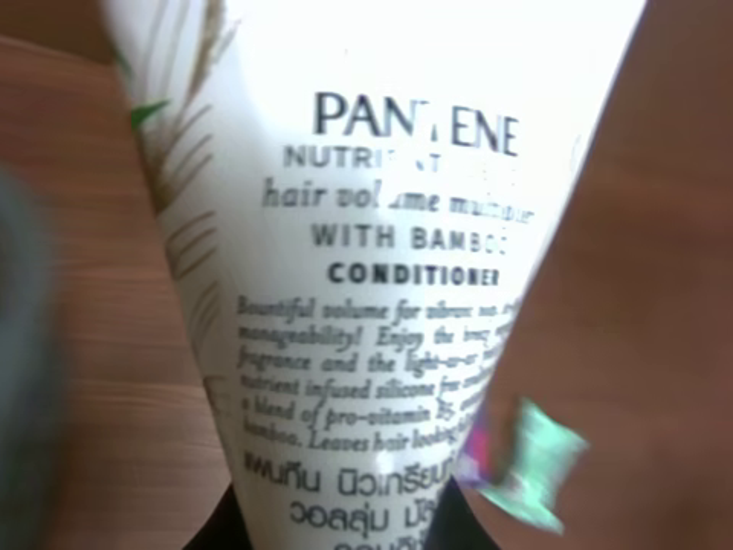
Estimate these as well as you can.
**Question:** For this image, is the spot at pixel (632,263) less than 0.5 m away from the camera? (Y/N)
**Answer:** N

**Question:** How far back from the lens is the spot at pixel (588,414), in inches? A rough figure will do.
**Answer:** about 25 in

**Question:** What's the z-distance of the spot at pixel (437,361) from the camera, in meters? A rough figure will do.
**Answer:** about 0.07 m

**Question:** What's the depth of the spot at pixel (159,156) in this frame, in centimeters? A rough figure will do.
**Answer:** about 7 cm

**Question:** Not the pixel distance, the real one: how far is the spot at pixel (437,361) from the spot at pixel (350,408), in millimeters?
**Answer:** about 14 mm

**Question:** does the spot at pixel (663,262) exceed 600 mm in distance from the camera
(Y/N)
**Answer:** Y

